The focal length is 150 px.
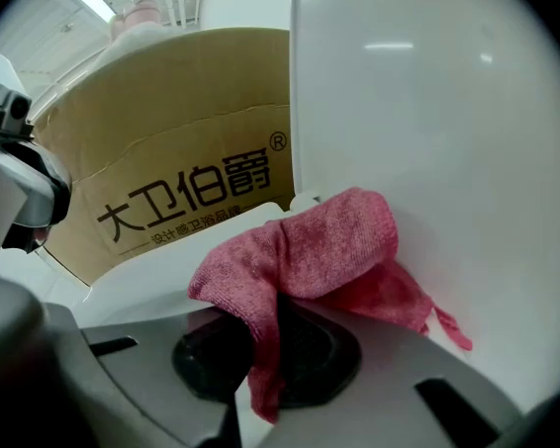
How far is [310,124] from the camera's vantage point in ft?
0.42

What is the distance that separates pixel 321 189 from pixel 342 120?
7.4cm

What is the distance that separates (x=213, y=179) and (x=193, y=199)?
51mm

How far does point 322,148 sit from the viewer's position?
0.13 m

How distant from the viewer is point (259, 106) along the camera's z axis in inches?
7.80

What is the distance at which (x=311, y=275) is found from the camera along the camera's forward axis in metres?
0.10

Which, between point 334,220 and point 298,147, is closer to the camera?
point 334,220

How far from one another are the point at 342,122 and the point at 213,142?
19.2 centimetres

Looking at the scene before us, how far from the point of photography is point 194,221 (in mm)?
265

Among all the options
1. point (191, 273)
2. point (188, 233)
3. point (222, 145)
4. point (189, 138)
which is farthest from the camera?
point (188, 233)

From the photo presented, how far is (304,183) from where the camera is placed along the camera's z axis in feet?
0.59

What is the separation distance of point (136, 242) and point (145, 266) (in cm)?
15.5

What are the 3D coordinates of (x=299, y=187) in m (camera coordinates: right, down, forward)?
(0.025, -0.047, 0.188)

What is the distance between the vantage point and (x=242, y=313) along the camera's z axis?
70 millimetres

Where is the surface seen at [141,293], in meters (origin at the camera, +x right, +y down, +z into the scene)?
(-0.151, 0.078, 0.118)

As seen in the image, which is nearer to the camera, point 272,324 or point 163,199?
point 272,324

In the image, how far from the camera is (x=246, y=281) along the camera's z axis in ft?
0.28
